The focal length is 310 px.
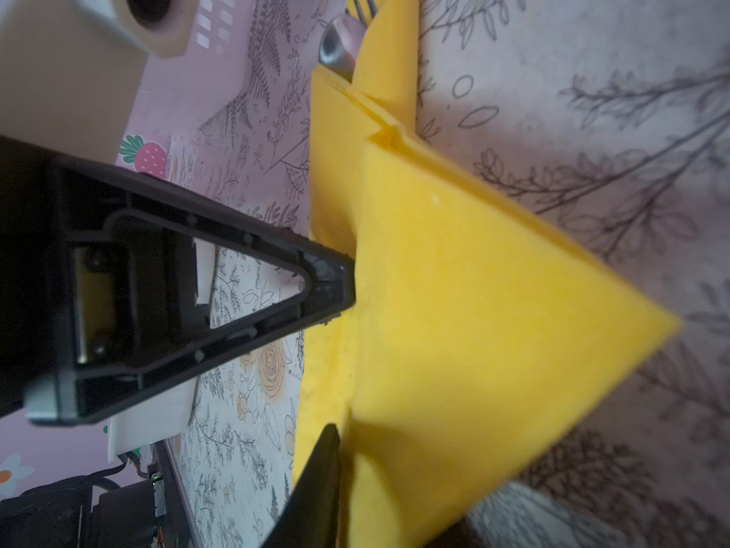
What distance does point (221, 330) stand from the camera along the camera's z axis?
0.293 ft

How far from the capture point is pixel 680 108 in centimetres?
5.2

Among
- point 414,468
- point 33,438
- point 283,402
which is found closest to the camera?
point 414,468

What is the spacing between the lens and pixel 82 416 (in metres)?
0.080

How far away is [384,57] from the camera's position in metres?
0.093

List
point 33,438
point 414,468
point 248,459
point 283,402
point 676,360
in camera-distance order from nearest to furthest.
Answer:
point 676,360, point 414,468, point 283,402, point 248,459, point 33,438

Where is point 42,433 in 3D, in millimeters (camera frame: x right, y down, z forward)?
(-548, 252, 529)

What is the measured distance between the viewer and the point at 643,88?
0.185ft

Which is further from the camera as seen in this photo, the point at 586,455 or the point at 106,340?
the point at 106,340

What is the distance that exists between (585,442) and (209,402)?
0.288 m

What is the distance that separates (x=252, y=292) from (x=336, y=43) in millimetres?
143

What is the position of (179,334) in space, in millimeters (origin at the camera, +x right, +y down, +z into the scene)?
(-61, 18, 102)

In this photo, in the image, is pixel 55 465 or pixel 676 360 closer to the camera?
pixel 676 360

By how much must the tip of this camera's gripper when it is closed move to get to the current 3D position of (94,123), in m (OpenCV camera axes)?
(-0.091, -0.096, 0.007)

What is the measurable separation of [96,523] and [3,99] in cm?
42.1

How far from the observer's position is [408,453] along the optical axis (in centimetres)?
7.8

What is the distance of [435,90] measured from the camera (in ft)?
0.306

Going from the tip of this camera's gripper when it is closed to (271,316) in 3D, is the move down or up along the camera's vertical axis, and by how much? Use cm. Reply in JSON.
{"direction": "up", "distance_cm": 3.7}

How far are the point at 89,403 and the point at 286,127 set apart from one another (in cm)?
14.7

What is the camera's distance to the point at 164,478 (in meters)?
0.373

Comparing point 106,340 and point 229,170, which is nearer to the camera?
point 106,340

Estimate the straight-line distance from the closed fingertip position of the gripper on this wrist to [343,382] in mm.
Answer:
20

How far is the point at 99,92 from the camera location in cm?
10.0

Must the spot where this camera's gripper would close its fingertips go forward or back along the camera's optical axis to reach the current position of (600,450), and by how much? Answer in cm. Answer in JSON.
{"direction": "back", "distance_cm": 3.5}

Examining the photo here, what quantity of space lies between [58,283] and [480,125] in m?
0.115

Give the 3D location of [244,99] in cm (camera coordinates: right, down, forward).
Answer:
(-9.3, -12.6, 23.4)

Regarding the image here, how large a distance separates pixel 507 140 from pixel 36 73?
0.127m
